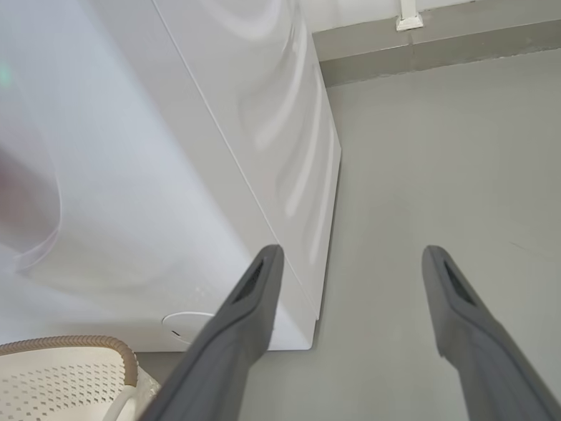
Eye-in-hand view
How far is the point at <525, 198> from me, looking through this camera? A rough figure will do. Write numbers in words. four hundred sixty-three millimetres
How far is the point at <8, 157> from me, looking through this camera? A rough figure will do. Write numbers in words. two hundred eighty-four millimetres
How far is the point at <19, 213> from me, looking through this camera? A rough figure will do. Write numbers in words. three hundred thirty-two millimetres
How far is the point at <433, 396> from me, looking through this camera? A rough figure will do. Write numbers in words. three hundred forty-seven millimetres
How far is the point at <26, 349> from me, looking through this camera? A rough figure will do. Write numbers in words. four hundred twenty-seven millimetres
